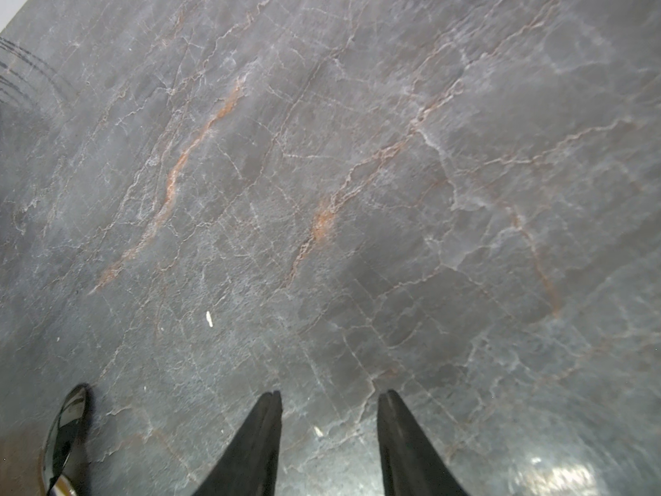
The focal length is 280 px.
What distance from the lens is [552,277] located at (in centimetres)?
10.7

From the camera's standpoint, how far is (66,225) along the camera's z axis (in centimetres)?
22.0

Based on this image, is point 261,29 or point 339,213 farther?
point 261,29

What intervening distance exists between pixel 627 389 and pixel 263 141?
187 mm

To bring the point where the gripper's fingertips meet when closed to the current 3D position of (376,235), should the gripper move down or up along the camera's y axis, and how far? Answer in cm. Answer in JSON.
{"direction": "up", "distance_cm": 5.6}

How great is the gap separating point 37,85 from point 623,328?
45.2cm

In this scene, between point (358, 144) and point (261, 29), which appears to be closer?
point (358, 144)

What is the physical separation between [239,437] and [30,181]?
1.045 ft

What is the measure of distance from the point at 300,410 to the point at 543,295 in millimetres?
115

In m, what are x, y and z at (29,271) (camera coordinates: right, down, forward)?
(-0.252, 0.019, 0.230)

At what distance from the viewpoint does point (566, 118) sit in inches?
4.38

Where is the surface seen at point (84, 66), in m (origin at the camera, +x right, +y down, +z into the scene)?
(-0.215, -0.147, 0.239)

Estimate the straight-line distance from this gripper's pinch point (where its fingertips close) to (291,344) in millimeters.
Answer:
50

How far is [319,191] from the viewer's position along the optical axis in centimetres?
14.6

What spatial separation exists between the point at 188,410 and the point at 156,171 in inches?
5.70

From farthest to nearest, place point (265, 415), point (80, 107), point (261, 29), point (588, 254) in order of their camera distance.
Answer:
1. point (80, 107)
2. point (261, 29)
3. point (588, 254)
4. point (265, 415)

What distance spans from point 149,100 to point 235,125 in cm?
8.6

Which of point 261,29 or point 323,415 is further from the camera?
point 261,29

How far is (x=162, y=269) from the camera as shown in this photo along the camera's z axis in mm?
178

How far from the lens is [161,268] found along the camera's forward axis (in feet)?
0.58

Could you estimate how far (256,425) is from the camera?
7.6 cm

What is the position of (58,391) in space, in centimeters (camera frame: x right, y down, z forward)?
(-19.7, 9.7, 19.9)

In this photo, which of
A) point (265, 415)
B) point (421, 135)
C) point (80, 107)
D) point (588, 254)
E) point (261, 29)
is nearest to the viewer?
point (265, 415)

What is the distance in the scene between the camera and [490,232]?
0.380ft

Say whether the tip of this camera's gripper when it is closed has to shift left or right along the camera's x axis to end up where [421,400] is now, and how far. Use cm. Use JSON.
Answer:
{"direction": "right", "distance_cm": 3.8}

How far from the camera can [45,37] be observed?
10.61 inches

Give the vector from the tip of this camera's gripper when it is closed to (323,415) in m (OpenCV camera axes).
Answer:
(-0.003, 0.023, 0.036)
